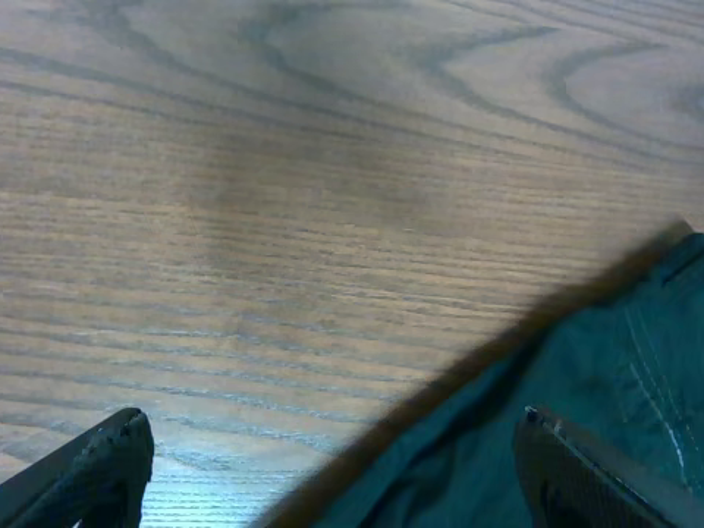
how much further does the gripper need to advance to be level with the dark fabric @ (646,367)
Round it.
17 centimetres
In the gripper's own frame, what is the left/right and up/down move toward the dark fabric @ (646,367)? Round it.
right: 20 centimetres, down: 12 centimetres
